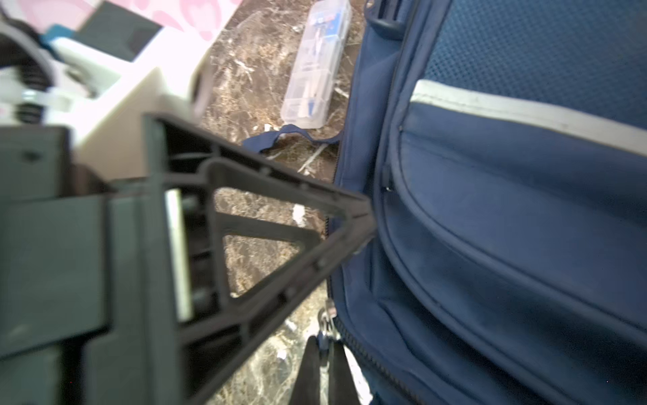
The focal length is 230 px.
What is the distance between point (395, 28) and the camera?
139mm

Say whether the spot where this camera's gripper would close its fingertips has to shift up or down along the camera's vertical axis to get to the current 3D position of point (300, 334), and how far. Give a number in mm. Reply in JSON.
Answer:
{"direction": "down", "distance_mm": 42}

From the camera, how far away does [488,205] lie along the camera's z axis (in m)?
0.084

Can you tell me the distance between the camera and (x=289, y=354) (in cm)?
17.1

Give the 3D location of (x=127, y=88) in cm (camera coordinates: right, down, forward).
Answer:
(-7.6, -4.2, 8.9)

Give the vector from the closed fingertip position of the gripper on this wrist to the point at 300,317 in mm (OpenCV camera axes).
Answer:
(-15, 32, 80)

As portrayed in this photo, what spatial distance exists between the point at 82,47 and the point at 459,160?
0.156m

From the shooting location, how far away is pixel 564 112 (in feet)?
0.252

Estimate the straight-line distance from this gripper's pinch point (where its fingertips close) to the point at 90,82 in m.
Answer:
0.139

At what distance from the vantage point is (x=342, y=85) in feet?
0.705

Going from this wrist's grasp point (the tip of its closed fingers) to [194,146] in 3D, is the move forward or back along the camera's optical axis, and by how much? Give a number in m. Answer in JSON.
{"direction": "back", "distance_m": 0.030}

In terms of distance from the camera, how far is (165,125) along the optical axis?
0.058m

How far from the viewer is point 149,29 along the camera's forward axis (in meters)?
0.099

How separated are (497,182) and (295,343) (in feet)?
0.529

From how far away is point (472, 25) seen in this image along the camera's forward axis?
0.096m

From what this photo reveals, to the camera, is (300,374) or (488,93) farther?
(488,93)

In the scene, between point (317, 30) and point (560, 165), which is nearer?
point (560, 165)

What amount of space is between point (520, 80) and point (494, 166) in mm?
32

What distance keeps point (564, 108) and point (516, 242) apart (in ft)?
0.150

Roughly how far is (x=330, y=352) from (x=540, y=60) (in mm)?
124

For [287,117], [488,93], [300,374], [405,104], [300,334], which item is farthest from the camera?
[287,117]

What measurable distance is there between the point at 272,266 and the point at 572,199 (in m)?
0.182

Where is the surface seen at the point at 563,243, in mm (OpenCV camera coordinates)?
(78, 12, 73)

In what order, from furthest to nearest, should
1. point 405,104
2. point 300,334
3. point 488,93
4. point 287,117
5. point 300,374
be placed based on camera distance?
point 287,117
point 300,334
point 405,104
point 488,93
point 300,374

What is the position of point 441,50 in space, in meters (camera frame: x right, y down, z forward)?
(0.054, -0.064, 0.102)

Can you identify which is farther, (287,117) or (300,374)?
(287,117)

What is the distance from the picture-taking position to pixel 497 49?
0.090 m
